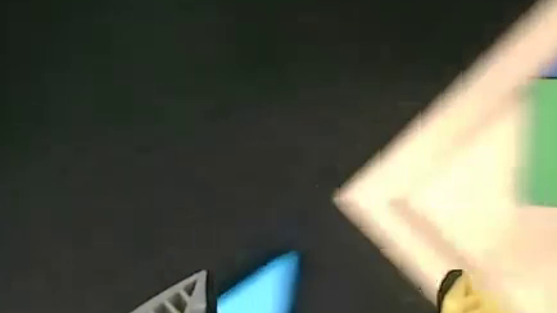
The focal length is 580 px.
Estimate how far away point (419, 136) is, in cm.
16.7
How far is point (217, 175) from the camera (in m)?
0.182
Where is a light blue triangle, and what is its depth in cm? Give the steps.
Position in the image: (254, 309)
Opposite edges: (224, 294), (292, 306)
Span in pixels = √((292 − 224)² + (306 − 294)²) = 69 px
True span ≈ 2.2 cm
Distance from the camera = focal length × true span / span in pixels = 580 × 2.2 / 69 = 18.5 cm
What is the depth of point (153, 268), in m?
0.193
